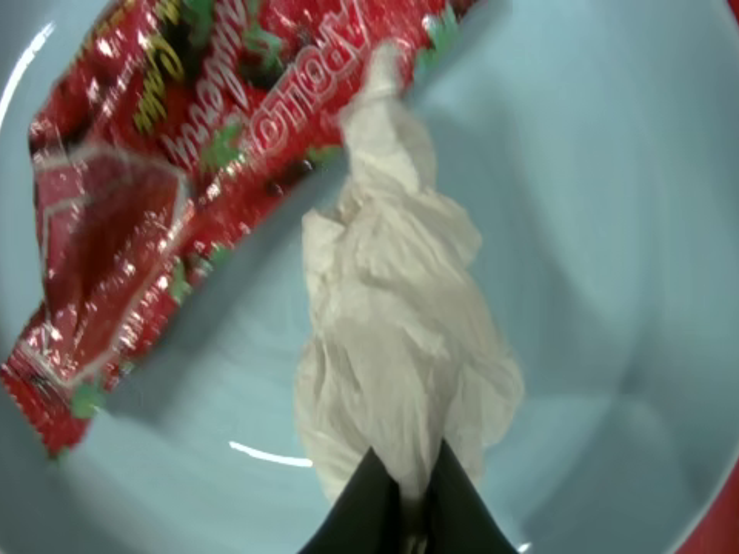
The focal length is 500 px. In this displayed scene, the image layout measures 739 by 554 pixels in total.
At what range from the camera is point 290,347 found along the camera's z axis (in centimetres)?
11.9

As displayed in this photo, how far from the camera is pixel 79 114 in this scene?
0.313 feet

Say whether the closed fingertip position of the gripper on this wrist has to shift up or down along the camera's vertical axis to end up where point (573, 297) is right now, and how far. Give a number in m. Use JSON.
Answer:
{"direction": "up", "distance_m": 0.030}

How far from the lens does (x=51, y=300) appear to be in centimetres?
11.5

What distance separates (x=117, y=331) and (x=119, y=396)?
0.027 metres

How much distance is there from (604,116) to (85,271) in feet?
0.365

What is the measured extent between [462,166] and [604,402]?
0.191ft

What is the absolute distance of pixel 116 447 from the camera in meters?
0.135

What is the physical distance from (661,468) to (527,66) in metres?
0.086

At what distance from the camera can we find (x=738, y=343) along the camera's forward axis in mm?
95

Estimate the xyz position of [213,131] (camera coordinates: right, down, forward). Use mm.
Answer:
(-30, -29, 101)

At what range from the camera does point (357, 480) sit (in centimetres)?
7.3

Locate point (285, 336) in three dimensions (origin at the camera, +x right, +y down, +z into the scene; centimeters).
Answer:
(-1.9, 1.4, 11.9)

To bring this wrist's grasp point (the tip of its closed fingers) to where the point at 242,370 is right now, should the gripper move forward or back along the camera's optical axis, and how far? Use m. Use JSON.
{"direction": "forward", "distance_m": 0.028}

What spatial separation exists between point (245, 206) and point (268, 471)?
6.7cm

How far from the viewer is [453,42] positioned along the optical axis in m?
0.095

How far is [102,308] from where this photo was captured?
4.44 inches

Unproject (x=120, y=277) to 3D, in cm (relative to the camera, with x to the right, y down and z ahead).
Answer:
(-5.3, 0.0, 11.0)

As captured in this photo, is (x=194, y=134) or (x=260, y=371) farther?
(x=260, y=371)

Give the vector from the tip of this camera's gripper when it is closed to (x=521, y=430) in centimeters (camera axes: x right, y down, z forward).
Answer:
(2.7, 0.0, 1.5)

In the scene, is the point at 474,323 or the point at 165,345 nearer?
the point at 474,323

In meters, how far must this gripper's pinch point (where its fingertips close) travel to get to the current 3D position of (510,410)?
0.025

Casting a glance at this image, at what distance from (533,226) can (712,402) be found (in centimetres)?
5.2

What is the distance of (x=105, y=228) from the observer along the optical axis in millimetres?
107

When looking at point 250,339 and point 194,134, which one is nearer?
point 194,134
